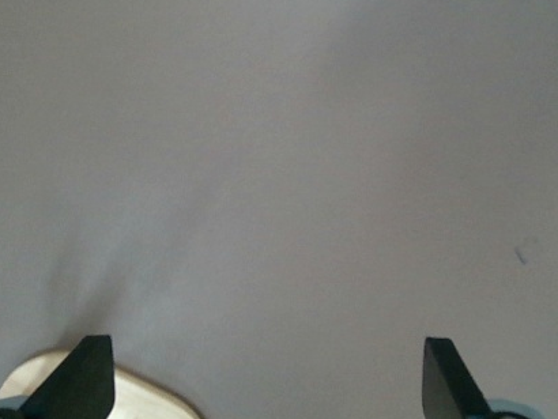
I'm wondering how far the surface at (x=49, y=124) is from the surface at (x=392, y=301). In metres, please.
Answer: Best guess: 0.368m.
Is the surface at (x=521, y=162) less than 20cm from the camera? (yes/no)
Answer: no
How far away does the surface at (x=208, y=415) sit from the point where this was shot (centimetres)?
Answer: I'd estimate 54.6cm.
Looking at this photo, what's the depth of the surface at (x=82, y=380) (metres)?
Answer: Roughly 0.136m from the viewpoint.
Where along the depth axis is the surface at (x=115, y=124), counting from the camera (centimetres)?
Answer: Somewhere near 49.3cm.
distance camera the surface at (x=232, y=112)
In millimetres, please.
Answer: Roughly 489mm from the viewpoint.
